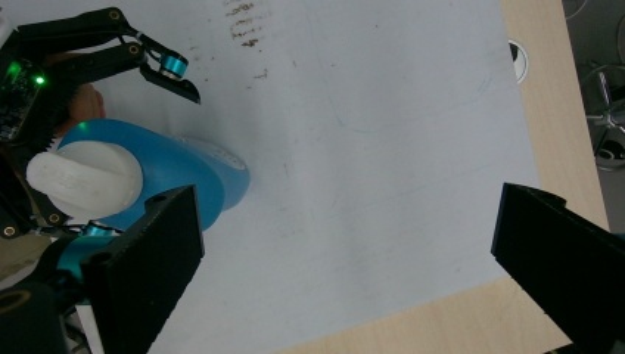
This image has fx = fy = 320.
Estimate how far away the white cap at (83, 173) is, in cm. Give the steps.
Physical size ~ 3.4 cm
Opposite edges: (76, 142), (95, 219)
Size in the image = sqrt((95 - 76)**2 + (219 - 142)**2) = 79 px
Depth = focal length * physical size / size in the image = 320 * 3.4 / 79 = 13.8 cm
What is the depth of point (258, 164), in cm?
32.4
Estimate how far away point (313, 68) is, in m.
0.32
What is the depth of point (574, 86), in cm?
37.0
